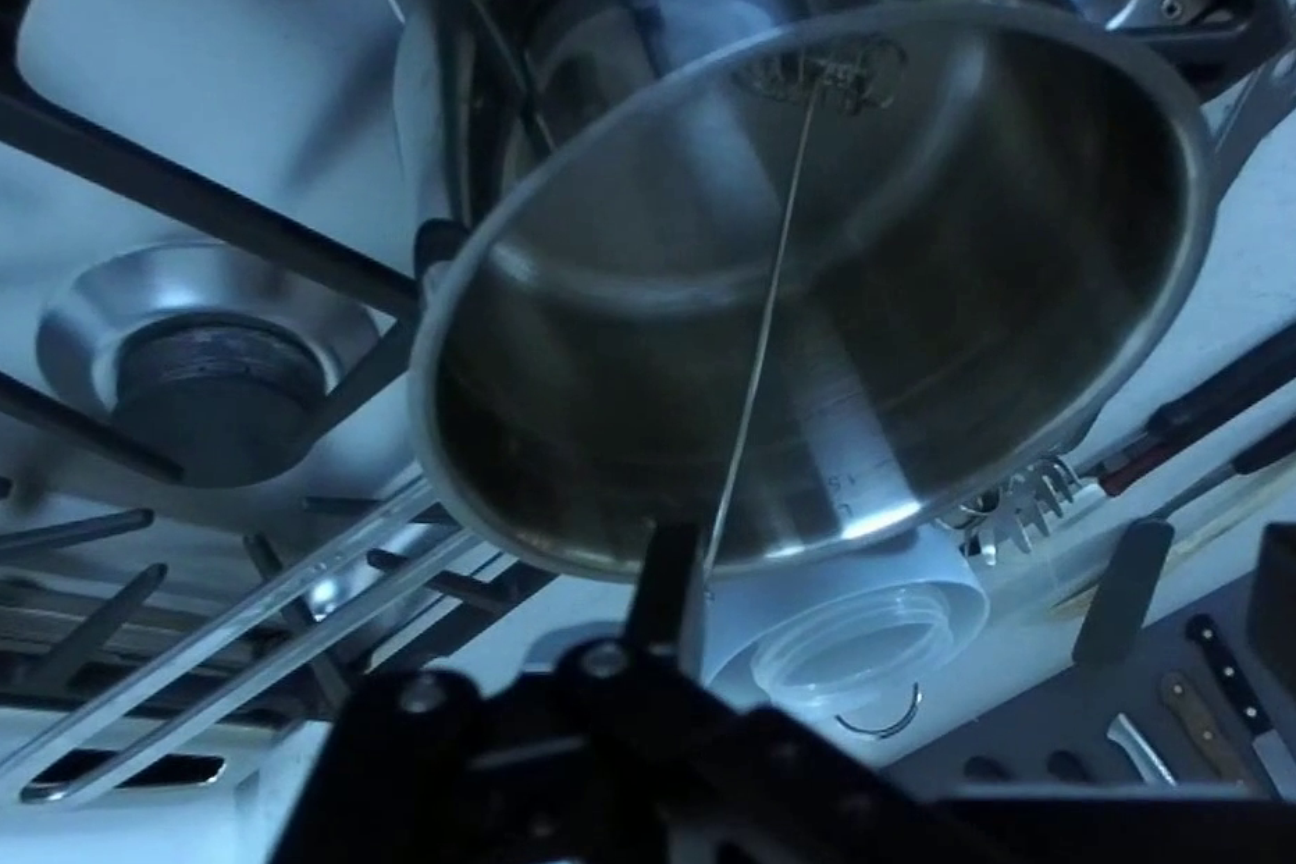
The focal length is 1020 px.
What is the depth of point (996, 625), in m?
0.794
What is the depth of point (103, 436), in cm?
30.9
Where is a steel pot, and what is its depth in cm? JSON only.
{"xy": [1035, 210], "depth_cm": 27.1}
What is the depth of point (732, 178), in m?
0.314
